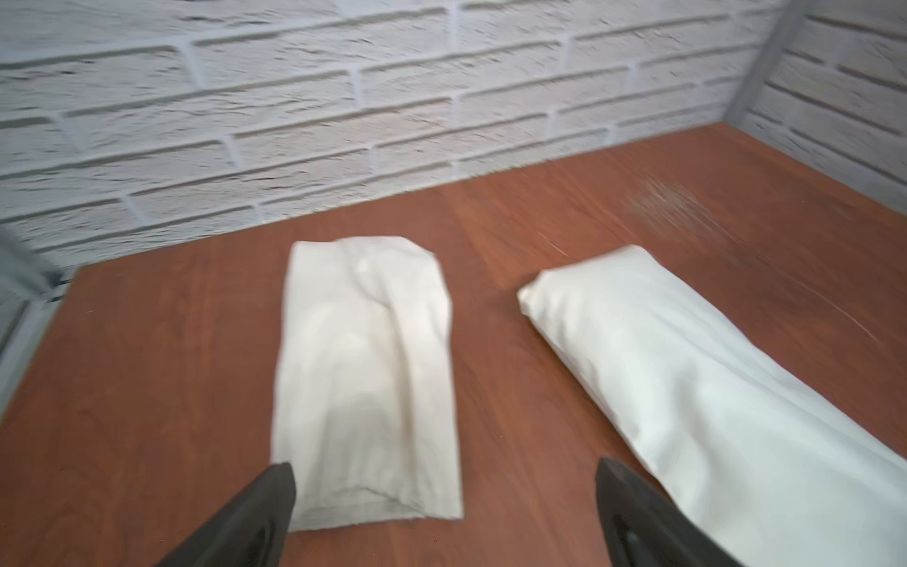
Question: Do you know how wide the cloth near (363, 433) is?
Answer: ~14.0 cm

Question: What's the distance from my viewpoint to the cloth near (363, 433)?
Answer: ~23.7 cm

